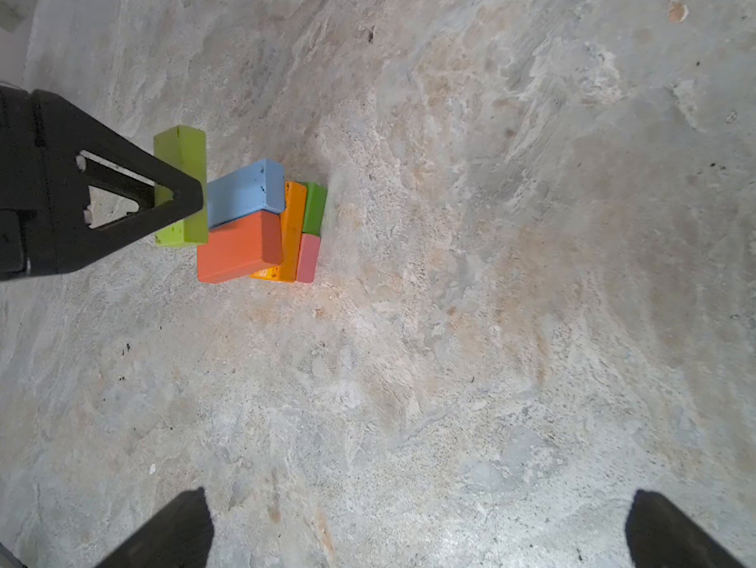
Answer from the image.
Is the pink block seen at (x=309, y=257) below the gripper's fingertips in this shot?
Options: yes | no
no
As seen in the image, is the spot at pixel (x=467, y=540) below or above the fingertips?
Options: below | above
below
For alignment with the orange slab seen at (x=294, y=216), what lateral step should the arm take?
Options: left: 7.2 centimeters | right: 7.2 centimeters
left: 7.2 centimeters
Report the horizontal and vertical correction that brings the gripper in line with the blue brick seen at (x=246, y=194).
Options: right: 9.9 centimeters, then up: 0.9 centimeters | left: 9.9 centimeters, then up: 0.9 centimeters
left: 9.9 centimeters, then up: 0.9 centimeters
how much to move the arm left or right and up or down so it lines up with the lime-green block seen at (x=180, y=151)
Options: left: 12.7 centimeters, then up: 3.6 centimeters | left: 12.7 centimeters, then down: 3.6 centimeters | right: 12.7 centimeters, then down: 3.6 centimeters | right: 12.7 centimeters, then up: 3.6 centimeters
left: 12.7 centimeters, then up: 3.6 centimeters
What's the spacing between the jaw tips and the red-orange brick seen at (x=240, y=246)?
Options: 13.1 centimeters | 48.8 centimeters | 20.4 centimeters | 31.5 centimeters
20.4 centimeters
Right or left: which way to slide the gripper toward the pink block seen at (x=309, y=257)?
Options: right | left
left
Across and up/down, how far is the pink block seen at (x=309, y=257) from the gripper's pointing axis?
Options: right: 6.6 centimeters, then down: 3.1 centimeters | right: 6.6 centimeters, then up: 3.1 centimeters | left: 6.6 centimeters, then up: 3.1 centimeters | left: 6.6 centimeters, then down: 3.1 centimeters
left: 6.6 centimeters, then down: 3.1 centimeters
